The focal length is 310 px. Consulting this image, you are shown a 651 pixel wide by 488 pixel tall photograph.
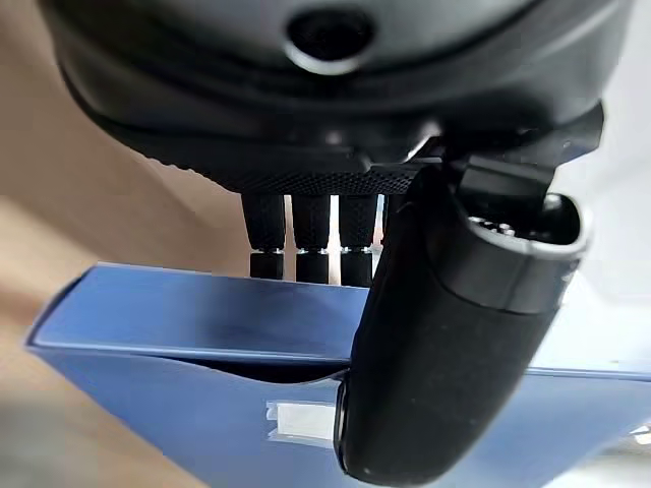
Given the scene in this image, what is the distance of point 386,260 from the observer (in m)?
0.07

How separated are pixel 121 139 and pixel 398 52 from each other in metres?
0.06

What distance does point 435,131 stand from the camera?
54mm

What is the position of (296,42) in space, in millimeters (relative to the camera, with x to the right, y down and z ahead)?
(-6, -30, 43)

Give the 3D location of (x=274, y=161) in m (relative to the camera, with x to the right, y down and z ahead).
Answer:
(-0.013, -0.019, 0.061)

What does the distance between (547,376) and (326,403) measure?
0.284 ft

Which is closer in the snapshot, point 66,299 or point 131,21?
point 131,21

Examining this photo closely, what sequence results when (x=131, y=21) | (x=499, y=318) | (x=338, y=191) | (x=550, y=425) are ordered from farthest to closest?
(x=550, y=425) → (x=338, y=191) → (x=499, y=318) → (x=131, y=21)

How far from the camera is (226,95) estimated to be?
4.7 cm

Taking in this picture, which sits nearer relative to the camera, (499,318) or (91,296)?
(499,318)

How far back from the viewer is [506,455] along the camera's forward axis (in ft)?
0.57

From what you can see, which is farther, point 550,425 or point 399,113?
point 550,425

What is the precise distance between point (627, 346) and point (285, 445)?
15.6cm

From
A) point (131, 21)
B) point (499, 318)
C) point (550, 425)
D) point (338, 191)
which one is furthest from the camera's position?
point (550, 425)

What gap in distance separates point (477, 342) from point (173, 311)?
9.8cm

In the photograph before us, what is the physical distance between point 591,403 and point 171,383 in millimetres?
176

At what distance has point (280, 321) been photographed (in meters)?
0.11

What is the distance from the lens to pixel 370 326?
79 mm

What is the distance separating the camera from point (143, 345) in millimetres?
103

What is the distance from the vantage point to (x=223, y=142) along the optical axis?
0.190ft

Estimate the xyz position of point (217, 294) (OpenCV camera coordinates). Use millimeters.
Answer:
(-45, 14, 114)

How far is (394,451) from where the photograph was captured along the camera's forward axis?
87mm

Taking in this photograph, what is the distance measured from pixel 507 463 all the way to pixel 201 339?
18.9 centimetres
